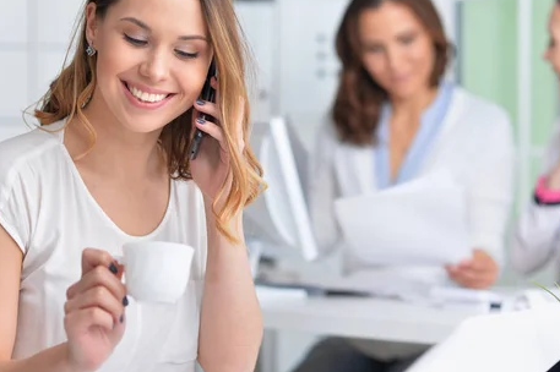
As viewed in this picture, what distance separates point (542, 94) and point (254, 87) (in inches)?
88.7

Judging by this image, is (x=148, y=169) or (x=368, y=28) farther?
(x=368, y=28)

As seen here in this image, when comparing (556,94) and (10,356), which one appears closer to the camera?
(10,356)

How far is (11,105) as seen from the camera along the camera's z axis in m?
3.97

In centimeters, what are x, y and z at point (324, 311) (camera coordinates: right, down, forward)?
(10, 28, 261)

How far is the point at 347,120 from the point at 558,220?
657 mm

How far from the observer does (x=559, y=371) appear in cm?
260

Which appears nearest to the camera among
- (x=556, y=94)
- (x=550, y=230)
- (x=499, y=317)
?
(x=499, y=317)

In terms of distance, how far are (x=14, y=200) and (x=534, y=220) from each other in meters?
1.84

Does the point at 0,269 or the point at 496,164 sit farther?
the point at 496,164

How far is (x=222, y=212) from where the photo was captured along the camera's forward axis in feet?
5.79

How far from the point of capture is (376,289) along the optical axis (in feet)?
9.38

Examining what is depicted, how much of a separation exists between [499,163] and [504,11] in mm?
1061

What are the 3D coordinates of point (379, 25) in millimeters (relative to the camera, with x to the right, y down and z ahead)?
(286, -465, 3364)

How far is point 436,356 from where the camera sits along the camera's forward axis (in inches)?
45.5

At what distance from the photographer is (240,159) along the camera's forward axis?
1755 mm

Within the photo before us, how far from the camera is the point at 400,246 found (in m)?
2.89

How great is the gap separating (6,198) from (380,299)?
135 centimetres

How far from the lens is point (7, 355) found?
159 cm

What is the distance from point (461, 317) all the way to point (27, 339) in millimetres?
1033

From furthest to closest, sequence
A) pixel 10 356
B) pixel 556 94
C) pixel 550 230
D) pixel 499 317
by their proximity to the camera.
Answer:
pixel 556 94 > pixel 550 230 > pixel 10 356 > pixel 499 317

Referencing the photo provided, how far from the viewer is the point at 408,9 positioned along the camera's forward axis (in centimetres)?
338

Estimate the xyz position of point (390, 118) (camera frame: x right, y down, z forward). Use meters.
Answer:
(0.32, -0.19, 3.34)
